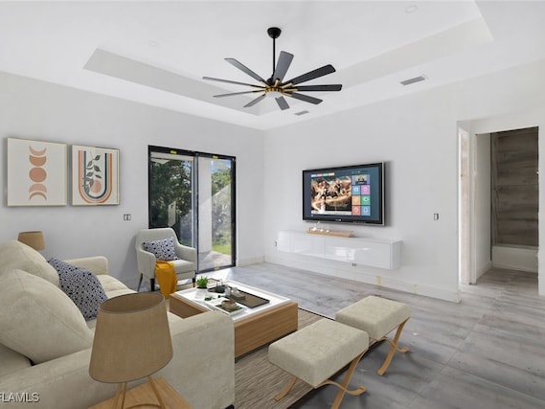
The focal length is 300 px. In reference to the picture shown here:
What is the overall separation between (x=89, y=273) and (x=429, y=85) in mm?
4438

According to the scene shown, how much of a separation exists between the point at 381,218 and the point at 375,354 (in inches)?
93.0

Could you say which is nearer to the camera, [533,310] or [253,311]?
[253,311]

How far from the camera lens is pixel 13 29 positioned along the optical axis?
287 centimetres

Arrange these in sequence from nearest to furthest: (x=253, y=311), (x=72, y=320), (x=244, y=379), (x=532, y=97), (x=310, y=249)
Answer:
(x=72, y=320) → (x=244, y=379) → (x=253, y=311) → (x=532, y=97) → (x=310, y=249)

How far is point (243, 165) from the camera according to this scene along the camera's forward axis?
20.2ft

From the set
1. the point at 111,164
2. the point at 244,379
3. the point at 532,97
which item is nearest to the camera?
the point at 244,379

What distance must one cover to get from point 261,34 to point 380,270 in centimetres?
364

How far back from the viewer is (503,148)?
19.1 ft

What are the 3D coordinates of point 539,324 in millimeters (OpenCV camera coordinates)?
(2831, 1267, 3135)

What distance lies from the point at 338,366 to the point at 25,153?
13.9 feet

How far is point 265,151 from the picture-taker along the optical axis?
652 centimetres

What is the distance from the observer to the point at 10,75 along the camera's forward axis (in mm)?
3718

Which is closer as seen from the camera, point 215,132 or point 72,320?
point 72,320

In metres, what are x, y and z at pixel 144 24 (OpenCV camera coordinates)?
(-1.27, -1.79, 3.05)

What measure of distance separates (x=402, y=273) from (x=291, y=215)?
7.70 feet

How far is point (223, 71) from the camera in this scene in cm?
414

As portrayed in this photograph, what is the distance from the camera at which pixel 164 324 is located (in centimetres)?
113

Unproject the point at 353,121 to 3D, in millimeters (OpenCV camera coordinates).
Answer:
(1359, -1385, 5003)

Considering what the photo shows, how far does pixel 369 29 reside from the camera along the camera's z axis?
124 inches

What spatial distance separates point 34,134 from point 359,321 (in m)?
4.35

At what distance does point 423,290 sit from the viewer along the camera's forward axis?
13.7 feet

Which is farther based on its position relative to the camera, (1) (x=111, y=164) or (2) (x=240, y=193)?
(2) (x=240, y=193)
